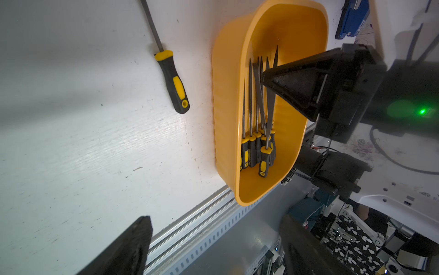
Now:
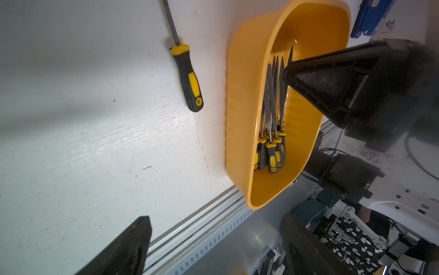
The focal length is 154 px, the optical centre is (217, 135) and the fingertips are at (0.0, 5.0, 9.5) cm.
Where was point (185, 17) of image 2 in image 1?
[168, 25]
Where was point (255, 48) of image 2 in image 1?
[234, 51]
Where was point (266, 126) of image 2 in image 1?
[255, 124]
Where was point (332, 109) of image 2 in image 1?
[304, 105]
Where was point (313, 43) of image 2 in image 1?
[296, 44]
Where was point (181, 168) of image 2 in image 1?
[172, 168]
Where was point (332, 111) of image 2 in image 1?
[304, 108]
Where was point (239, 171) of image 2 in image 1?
[227, 169]
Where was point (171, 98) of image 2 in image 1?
[158, 101]
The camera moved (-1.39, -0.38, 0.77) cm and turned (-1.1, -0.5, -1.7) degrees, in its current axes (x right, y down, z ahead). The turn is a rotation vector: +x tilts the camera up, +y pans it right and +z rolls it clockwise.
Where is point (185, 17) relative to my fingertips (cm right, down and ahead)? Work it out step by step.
Same point in image 1: (168, 25)
Lens distortion: small
With the camera's turn undone = (168, 25) rotated by (1.1, 0.5, 1.7) degrees = (172, 19)
Parallax in x = 172 - 185 = -13 px
Pixels from centre = 172 - 217 = -45 px
Depth = (focal length * move right - pixels from centre * move ahead) / parallax = (154 * (-1.39) - (-45) * 0.77) / (-13) = (-214.06 - (-34.65)) / (-13) = -179.41 / (-13) = 13.8 cm
Right of the camera: about -2.9 cm
Down from the camera: about -9.9 cm
Offset = (right, down, depth) - fingertips = (-2.9, -9.9, 13.8) - (0.0, 5.0, 9.5) = (-2.9, -14.9, 4.3) cm
Is that point where the fingertips would close? no
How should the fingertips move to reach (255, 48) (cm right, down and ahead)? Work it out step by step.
Same point in image 1: (234, 51)
Lens distortion: small
With the camera's turn undone = (234, 51) rotated by (1.1, 0.5, 1.7) degrees = (238, 48)
Parallax in x = 238 - 255 = -17 px
Pixels from centre = 238 - 217 = 21 px
Depth = (focal length * move right - pixels from centre * move ahead) / parallax = (154 * (-1.39) - 21 * 0.77) / (-17) = (-214.06 - 16.17) / (-17) = -230.23 / (-17) = 13.5 cm
Right of the camera: about 3.4 cm
Down from the camera: about -7.1 cm
Offset = (right, down, depth) - fingertips = (3.4, -7.1, 13.5) - (0.0, 5.0, 9.5) = (3.4, -12.1, 4.0) cm
Is that point where the fingertips would close? no
